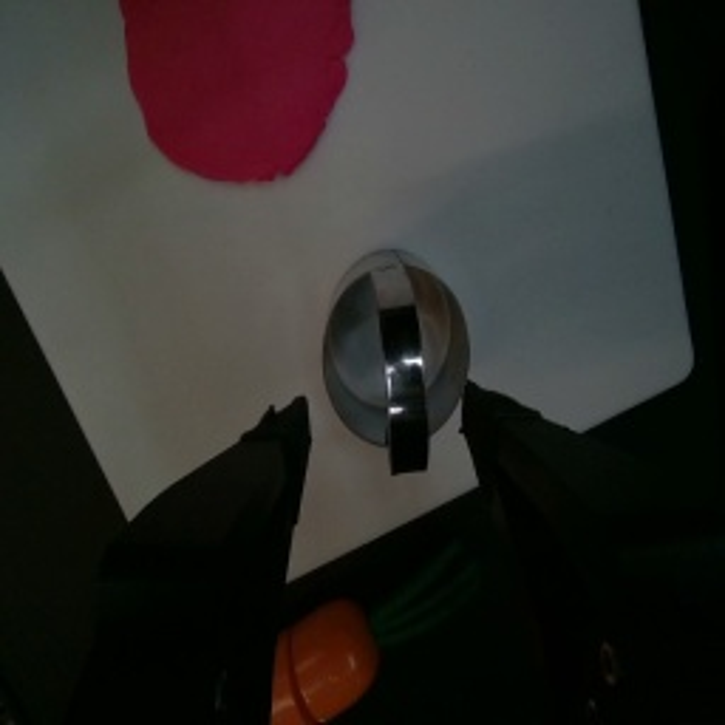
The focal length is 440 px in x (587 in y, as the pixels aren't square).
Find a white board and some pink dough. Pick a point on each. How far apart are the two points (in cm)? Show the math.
White board: pixel (539, 171), depth ≈ 17.7 cm
Pink dough: pixel (242, 86), depth ≈ 16.2 cm
Offset in the image plane ≈ 11.7 cm
Depth offset = 17.7 − 16.2 = 1.5 cm
Distance = √(offset in the image plane² + depth offset²) = √(11.7² + 1.5²) = 11.8 cm
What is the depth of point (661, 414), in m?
0.21
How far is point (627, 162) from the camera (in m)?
0.18
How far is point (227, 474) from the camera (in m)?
0.10
